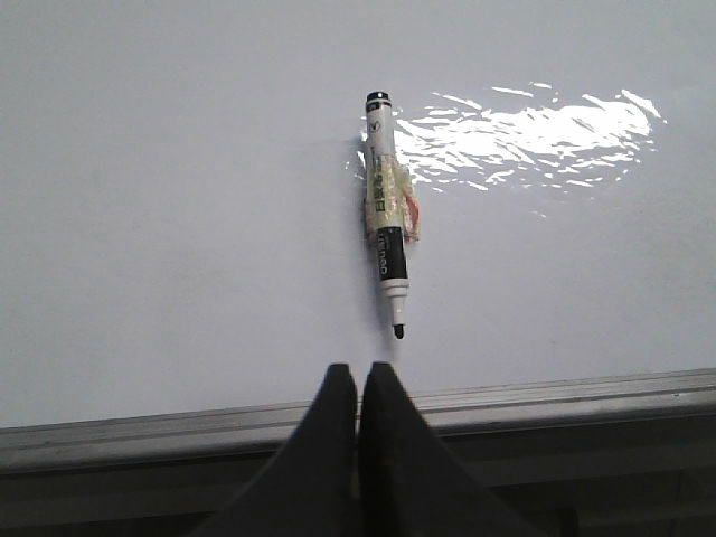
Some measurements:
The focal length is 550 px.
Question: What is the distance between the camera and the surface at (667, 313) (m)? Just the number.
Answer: 0.299

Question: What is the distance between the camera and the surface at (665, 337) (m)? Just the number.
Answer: 0.295

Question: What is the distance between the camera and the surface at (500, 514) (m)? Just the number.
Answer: 0.066

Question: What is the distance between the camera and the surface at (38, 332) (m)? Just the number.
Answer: 0.288

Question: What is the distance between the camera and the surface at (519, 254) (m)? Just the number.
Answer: 0.309

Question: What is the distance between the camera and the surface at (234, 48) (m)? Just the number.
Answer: 0.343

